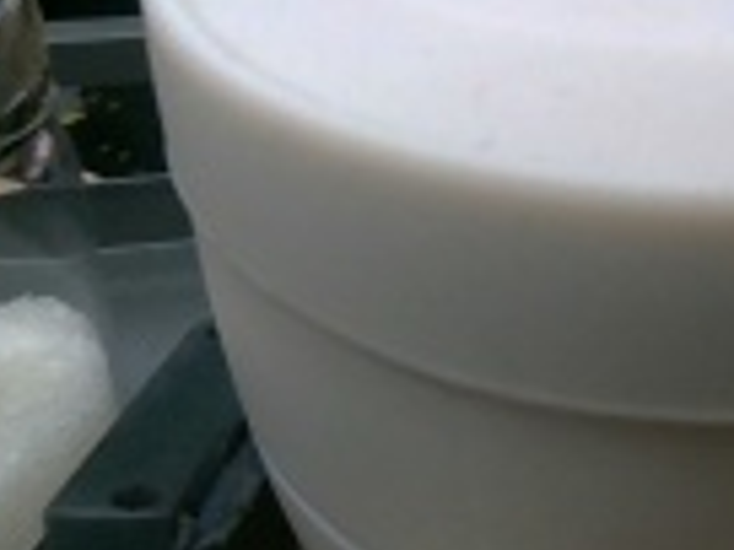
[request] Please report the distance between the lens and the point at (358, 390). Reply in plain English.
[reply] The depth at the point at (358, 390) is 2.1 inches.
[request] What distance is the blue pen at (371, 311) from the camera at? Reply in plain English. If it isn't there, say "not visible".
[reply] not visible
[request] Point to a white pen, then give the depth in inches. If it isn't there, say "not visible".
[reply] not visible
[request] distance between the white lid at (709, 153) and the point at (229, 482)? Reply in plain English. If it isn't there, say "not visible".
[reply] As the crow flies, the white lid at (709, 153) to the point at (229, 482) is 1.7 inches.
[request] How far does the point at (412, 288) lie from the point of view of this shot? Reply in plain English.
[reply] The point at (412, 288) sits 1.9 inches from the camera.
